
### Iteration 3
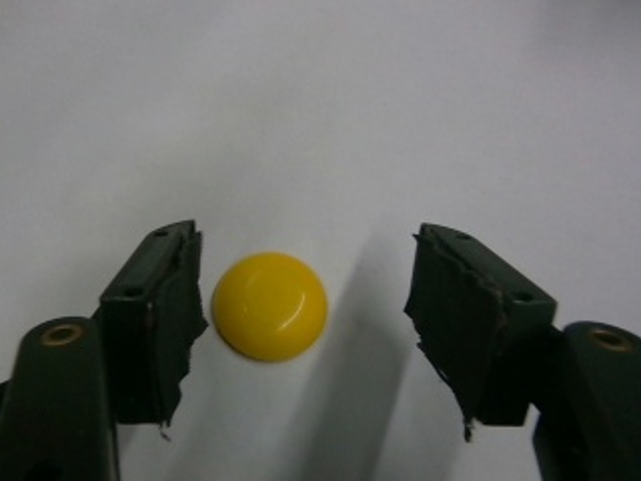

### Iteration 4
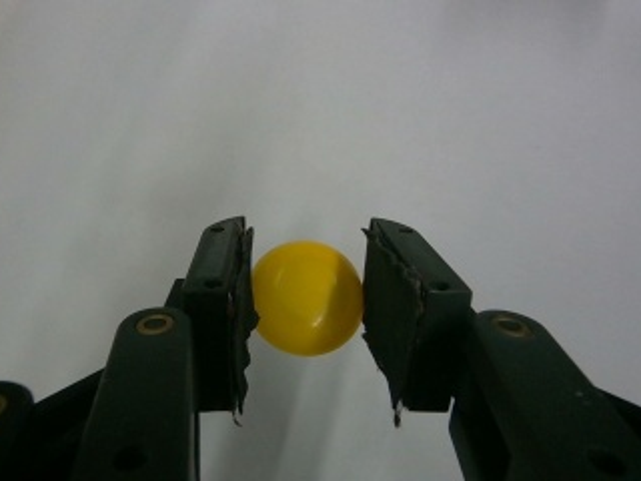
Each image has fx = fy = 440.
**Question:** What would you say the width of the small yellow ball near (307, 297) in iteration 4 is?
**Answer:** 2.3 centimetres

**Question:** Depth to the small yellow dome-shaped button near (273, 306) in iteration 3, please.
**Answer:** 11.0 centimetres

